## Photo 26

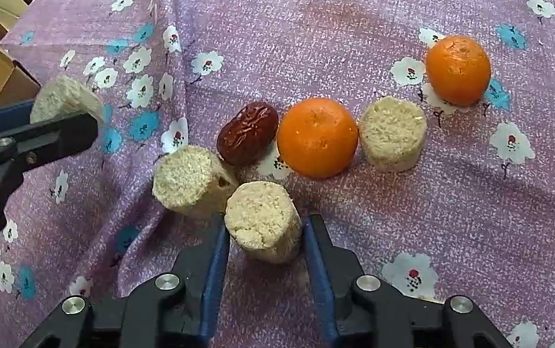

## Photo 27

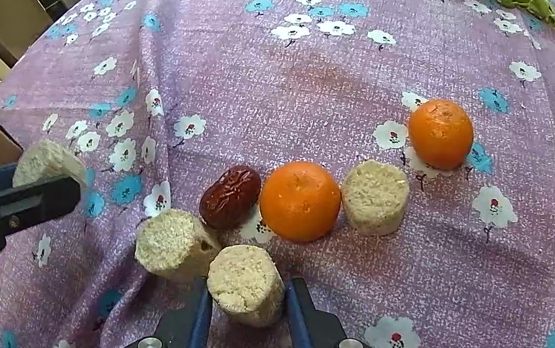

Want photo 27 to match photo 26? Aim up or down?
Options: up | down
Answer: down
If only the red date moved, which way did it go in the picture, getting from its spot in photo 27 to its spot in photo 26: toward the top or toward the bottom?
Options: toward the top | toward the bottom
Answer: toward the top
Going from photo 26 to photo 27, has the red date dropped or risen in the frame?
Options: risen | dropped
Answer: dropped
